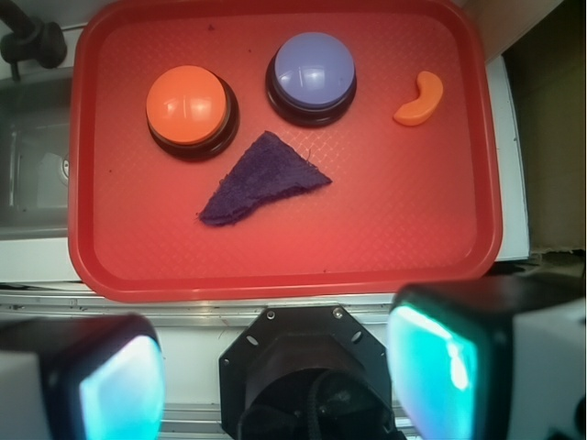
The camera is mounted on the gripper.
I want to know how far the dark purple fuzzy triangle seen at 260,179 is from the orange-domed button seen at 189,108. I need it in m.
approximately 0.085m
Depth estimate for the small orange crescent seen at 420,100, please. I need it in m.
approximately 0.285m
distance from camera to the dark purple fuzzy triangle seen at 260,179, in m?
approximately 0.267m
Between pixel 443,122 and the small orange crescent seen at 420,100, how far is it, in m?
approximately 0.036m
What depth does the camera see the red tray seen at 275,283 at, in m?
approximately 0.274m
